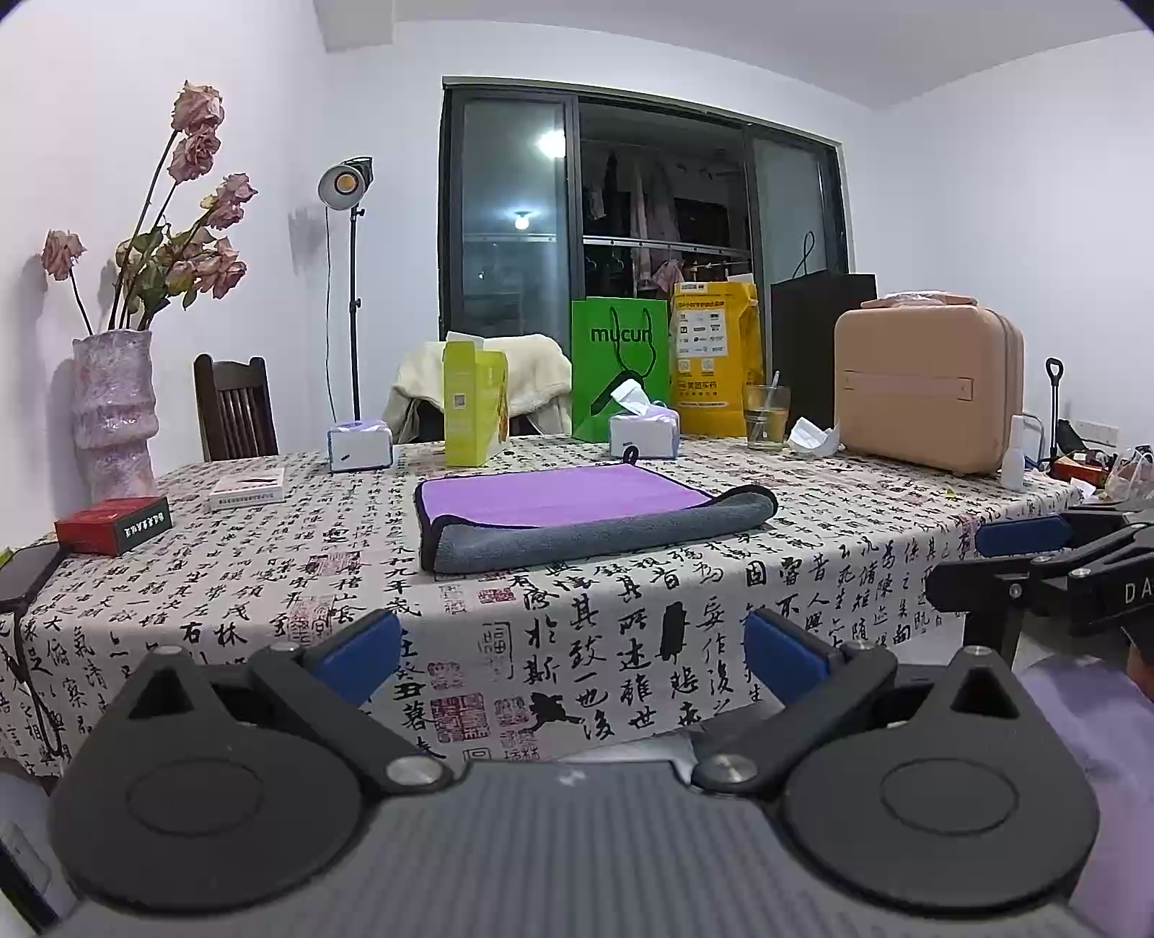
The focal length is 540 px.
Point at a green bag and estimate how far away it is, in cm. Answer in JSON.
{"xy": [619, 337], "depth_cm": 97.9}
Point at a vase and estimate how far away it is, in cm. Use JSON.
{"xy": [114, 398], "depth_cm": 49.7}
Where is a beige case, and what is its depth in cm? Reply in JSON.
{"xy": [927, 382], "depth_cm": 63.7}
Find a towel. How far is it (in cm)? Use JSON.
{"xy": [539, 366], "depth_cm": 177.6}
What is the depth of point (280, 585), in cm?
34.3
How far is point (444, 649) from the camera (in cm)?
31.3
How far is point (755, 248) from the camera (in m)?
2.687
